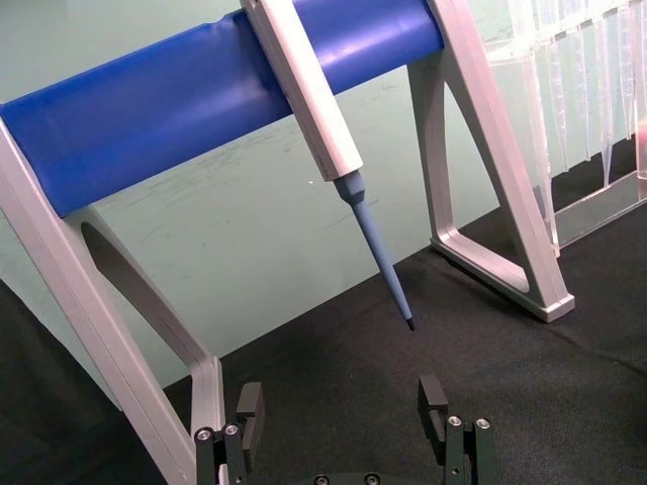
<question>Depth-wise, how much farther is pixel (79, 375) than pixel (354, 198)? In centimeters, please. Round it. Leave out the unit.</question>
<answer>38</answer>
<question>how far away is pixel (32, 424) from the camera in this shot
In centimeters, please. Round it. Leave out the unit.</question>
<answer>56</answer>
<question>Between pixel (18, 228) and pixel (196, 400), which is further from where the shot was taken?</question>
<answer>pixel (196, 400)</answer>
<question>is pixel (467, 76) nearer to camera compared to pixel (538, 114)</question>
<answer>Yes</answer>
